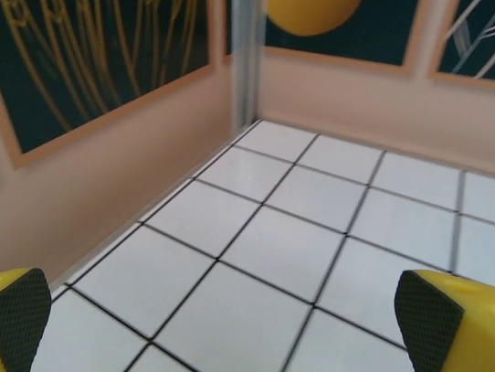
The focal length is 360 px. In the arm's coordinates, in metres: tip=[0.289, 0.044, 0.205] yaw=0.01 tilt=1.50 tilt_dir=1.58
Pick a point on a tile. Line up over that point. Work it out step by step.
Tile: pixel (236, 324)
Spot straight below the gripper: below the image
Error right in the image ≈ 0.012 m
Error up in the image ≈ 0.123 m
Image right, in the arm's axes = (cos(yaw), sin(yaw)) = (cos(0.01), sin(0.01)) = (1.000, 0.010)
Image up, in the arm's axes = (-sin(yaw), cos(yaw)) = (-0.010, 1.000)
Move = error right * image right + error up * image up = 0.012 * (1.000, 0.010) + 0.123 * (-0.010, 1.000) = (0.011, 0.123) m
Target = tip + move = (0.289, 0.044) + (0.011, 0.123) = (0.300, 0.167) m
Distance to move = sqrt(0.011^2 + 0.123^2) = 0.123 m
Lined up already (within 0.02 m)? 0.123 >= 0.02, so no
